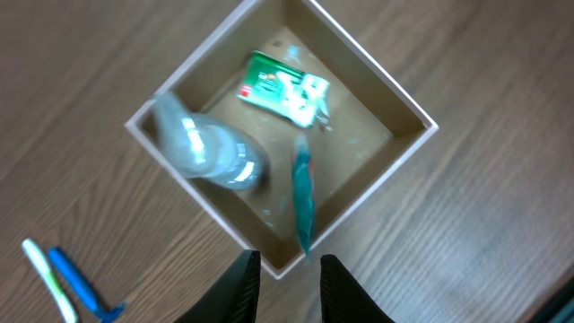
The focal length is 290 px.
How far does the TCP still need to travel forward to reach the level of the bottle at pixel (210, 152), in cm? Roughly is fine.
10 cm

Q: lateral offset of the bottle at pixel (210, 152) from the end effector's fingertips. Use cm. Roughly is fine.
Left: 5 cm

